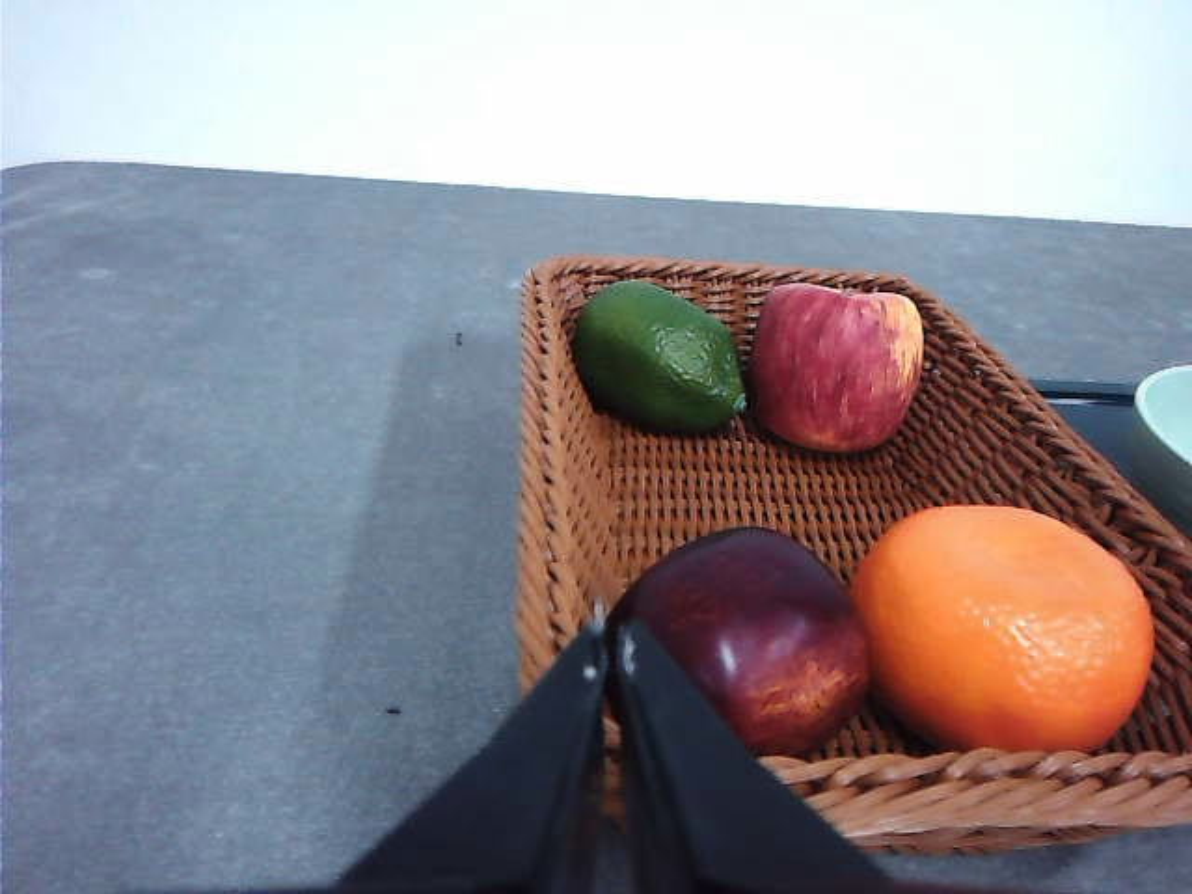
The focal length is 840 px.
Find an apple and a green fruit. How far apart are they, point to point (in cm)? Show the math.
Apple: at (839, 354), depth ≈ 33.5 cm
Green fruit: at (656, 358), depth ≈ 35.0 cm
Difference across the image ≈ 7.1 cm
Depth difference = 35.0 − 33.5 = 1.5 cm
Distance = √(difference across the image² + depth difference²) = √(7.1² + 1.5²) = 7.3 cm
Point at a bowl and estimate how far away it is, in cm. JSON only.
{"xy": [1161, 446], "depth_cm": 31.3}
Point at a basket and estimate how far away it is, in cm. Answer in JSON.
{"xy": [615, 494], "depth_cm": 33.5}
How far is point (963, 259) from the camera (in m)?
0.653
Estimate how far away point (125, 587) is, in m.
0.287
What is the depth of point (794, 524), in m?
0.333
